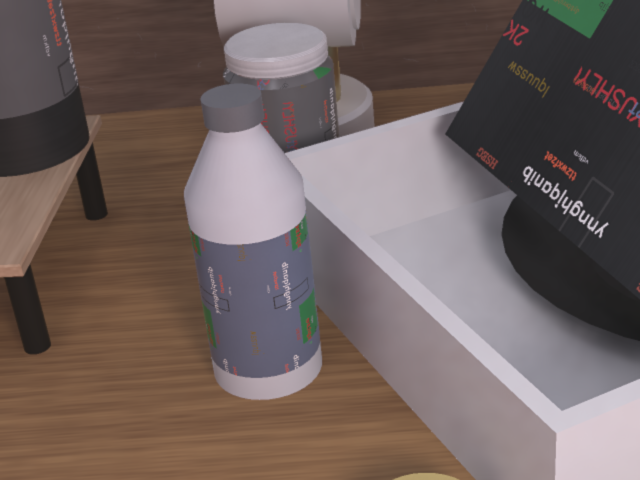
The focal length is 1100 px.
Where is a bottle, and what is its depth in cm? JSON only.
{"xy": [252, 252], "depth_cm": 55.2}
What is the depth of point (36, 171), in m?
0.71
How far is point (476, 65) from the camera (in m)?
1.20
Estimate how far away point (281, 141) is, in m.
0.73
